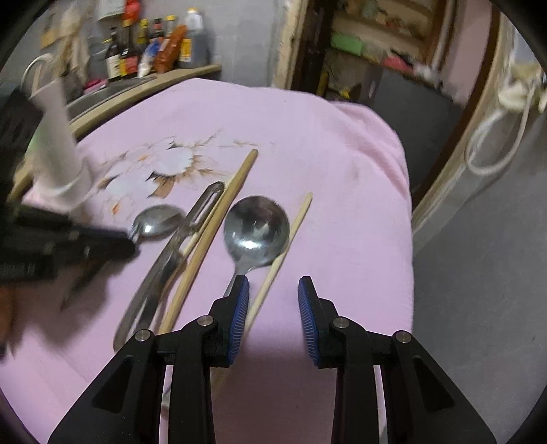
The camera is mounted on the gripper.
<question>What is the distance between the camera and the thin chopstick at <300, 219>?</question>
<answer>16.5 cm</answer>
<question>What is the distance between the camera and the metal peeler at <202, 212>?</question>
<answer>15.8 cm</answer>
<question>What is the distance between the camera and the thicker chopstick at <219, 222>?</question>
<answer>15.3 cm</answer>
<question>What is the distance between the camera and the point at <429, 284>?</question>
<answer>67.3 cm</answer>
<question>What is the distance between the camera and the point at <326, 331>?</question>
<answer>7.5 cm</answer>
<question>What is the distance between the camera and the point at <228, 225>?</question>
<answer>13.6 cm</answer>
